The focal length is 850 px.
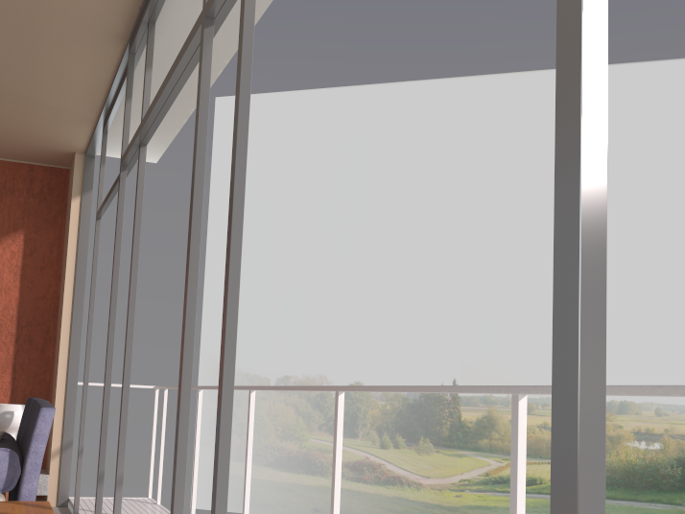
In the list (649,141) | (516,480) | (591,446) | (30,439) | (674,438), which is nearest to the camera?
(591,446)

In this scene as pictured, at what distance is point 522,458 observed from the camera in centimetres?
235

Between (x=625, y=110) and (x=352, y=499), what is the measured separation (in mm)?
12859

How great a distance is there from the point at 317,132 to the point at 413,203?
379cm

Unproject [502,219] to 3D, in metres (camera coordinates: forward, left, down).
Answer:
(23.61, -4.37, -1.03)

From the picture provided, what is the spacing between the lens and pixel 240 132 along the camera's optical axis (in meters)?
2.64

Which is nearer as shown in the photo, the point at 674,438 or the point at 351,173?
the point at 674,438

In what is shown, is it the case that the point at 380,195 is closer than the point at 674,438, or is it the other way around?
the point at 674,438

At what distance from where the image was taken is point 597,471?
36.3 inches

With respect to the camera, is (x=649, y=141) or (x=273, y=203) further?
(x=273, y=203)

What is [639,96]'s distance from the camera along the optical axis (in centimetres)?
2310

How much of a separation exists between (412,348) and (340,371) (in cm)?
219

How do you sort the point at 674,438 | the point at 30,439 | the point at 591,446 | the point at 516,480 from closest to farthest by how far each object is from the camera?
the point at 591,446
the point at 516,480
the point at 30,439
the point at 674,438

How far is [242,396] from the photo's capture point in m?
25.0

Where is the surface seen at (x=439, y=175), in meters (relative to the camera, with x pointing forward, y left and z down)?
(24.35, -2.75, -2.31)

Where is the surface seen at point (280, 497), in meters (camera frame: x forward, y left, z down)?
(24.08, 1.77, 6.90)

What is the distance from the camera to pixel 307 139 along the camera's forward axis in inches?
1015

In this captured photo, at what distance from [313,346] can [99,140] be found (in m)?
17.8

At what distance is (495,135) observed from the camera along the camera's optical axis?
2407 centimetres

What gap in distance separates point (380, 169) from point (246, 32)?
22328mm

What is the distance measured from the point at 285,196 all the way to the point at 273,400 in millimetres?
6114

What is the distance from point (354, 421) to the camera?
2383 centimetres

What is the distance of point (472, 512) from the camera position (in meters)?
22.4
